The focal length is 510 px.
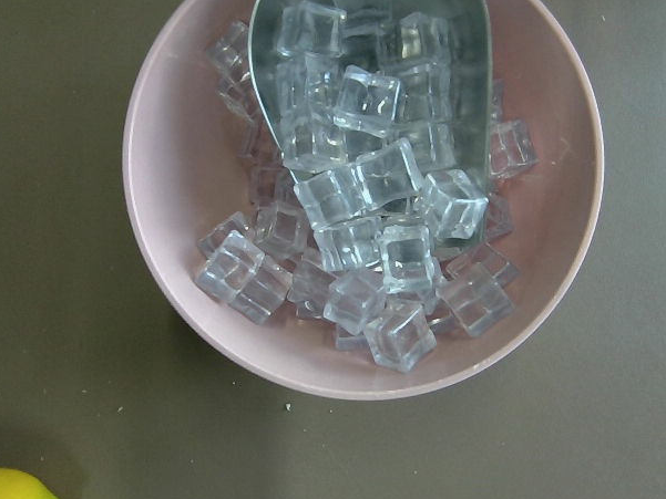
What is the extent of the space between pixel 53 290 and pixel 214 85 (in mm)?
160

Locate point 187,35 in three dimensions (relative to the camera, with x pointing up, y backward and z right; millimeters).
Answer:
(94, -223, -64)

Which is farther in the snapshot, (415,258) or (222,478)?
(222,478)

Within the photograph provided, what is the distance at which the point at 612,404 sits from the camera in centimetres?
31.1

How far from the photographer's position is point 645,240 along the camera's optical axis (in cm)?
31.5

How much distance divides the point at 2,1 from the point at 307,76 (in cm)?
22.6

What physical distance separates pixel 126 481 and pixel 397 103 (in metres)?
0.264

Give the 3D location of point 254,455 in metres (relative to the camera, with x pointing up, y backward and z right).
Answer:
(-0.123, -0.306, -0.047)

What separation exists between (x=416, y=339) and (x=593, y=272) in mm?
148

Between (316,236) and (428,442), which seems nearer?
(316,236)

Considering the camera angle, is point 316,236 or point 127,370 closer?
point 316,236

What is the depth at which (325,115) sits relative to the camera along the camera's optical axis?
0.726 feet

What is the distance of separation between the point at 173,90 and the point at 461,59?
0.421ft

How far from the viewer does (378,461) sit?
12.10 inches

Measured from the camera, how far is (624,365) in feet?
1.023

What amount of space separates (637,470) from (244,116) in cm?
31.2

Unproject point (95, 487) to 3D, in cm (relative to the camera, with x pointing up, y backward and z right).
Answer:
(-14.1, -30.3, -14.0)

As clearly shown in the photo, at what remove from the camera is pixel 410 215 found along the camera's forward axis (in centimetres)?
23.1

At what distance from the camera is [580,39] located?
31.8cm

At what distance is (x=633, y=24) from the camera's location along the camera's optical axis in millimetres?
319

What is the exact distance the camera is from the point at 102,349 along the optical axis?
0.306 meters
